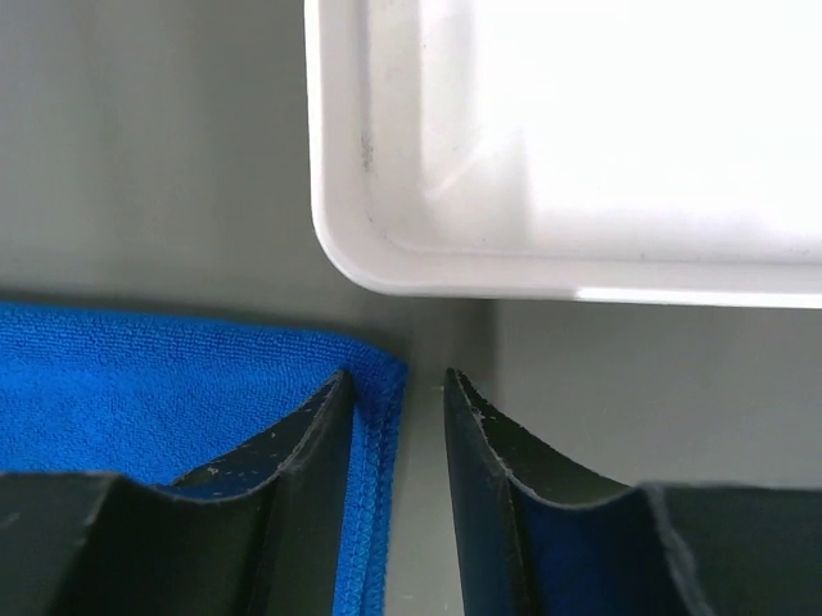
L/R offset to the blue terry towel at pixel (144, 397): left by 8 cm
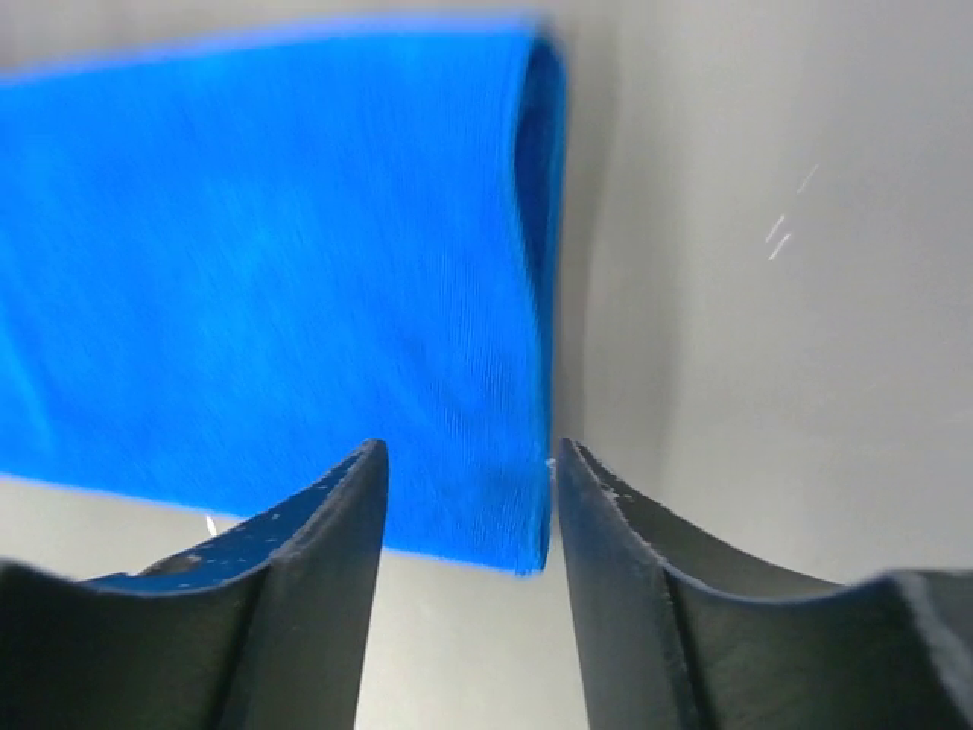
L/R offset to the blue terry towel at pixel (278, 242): left by 7 cm
